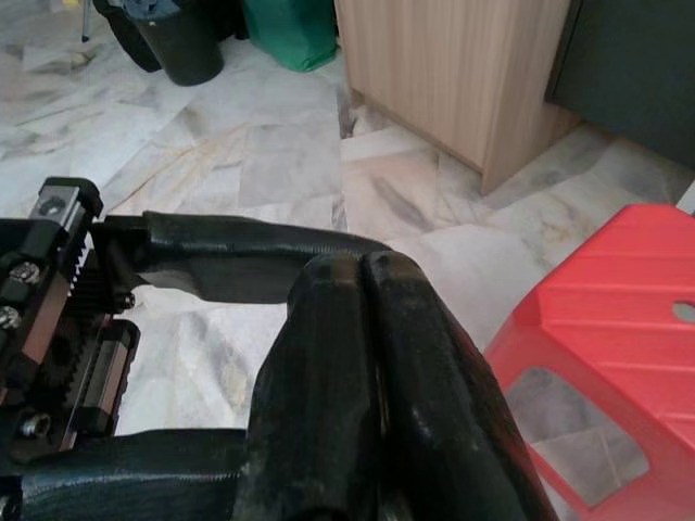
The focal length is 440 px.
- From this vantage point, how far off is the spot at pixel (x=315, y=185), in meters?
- 1.301 m
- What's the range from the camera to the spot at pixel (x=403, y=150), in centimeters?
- 133.4 cm
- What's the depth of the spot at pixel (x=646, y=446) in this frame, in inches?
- 17.4 in
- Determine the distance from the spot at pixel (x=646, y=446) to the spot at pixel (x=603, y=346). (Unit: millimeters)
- 103 mm
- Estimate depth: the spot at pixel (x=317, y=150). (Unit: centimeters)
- 138.8 cm
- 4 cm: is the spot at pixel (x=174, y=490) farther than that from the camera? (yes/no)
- yes
